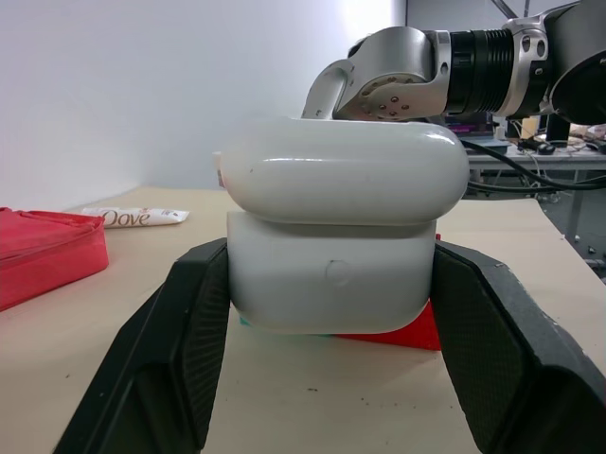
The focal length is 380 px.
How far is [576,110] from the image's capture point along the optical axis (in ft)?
0.779

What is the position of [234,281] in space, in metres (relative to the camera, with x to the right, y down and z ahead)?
(-0.015, 0.013, 0.087)

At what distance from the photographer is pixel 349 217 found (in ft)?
0.258

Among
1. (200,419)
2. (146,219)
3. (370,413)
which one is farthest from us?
(146,219)

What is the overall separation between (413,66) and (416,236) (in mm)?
198

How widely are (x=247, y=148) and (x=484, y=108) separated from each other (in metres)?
0.246

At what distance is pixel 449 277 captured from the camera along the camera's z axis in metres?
0.083

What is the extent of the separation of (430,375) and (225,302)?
179mm

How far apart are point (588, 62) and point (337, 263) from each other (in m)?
0.235

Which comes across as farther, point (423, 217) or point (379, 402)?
point (379, 402)

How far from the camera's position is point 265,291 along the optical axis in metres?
0.085

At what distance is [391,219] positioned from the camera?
80mm

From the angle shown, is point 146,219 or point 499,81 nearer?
point 499,81

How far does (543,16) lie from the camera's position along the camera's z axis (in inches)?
9.55

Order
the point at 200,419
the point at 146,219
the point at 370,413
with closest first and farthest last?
the point at 200,419 < the point at 370,413 < the point at 146,219

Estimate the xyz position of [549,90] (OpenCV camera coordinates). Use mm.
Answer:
(165, -91, 243)

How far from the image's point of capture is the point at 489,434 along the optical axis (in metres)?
0.067

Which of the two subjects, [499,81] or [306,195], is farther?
[499,81]

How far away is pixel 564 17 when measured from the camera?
0.753 ft

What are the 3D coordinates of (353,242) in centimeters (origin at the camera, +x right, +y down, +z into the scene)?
(1.2, 0.3, 8.4)

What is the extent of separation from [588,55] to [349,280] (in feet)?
0.769

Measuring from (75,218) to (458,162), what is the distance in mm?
440

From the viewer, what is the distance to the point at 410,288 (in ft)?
0.279
